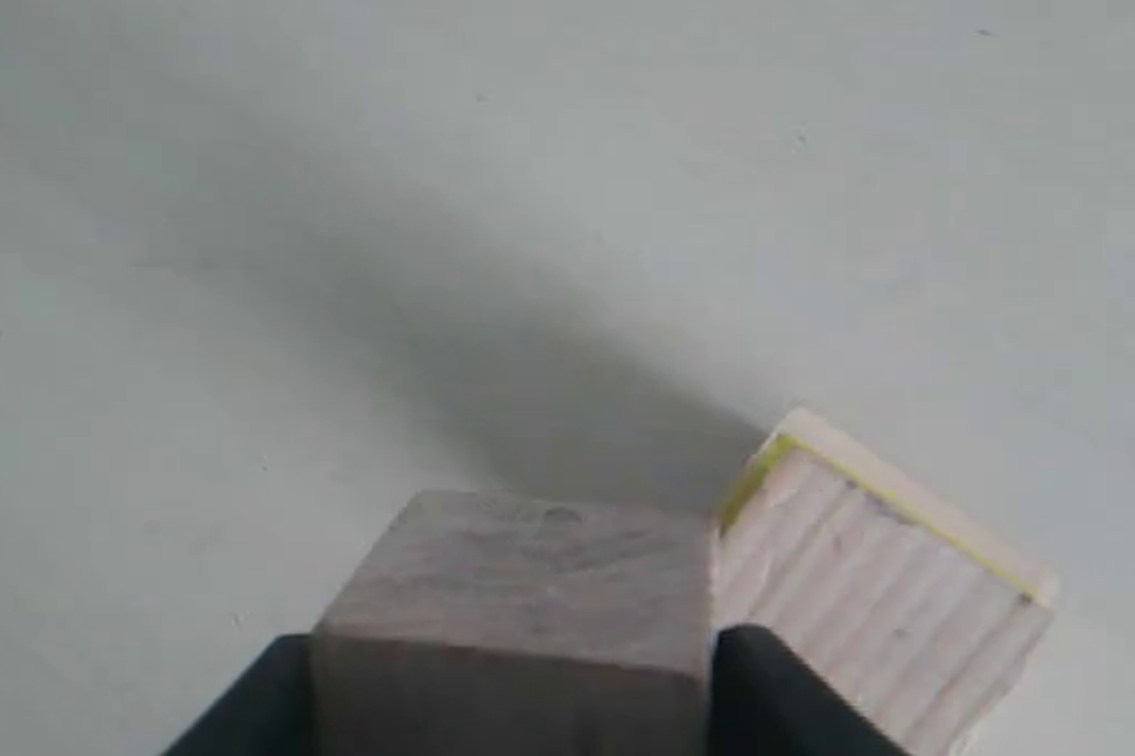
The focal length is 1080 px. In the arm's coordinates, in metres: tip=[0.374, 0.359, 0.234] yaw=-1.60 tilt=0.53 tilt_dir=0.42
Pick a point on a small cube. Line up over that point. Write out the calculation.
Small cube: at (512, 739)
Spot straight below the gripper: (522, 715)
Gap right in the picture: about 0.003 m
Gap up in the picture: about 0.001 m
Picture right, in the arm's axes = (cos(yaw), sin(yaw)) = (cos(-1.60), sin(-1.60)) = (-0.029, -1.000)
Picture up, in the arm's axes = (-sin(yaw), cos(yaw)) = (1.000, -0.029)
Move = gap right * picture right + gap up * picture up = 0.003 * (-0.029, -1.000) + 0.001 * (1.000, -0.029) = (0.001, -0.003) m
Goal = tip + move = (0.374, 0.359) + (0.001, -0.003) = (0.375, 0.356) m
Length of the move = sqrt(0.001^2 + (-0.003)^2) = 0.003 m
Lined up already (within 0.02 m)? 0.003 < 0.02, so yes
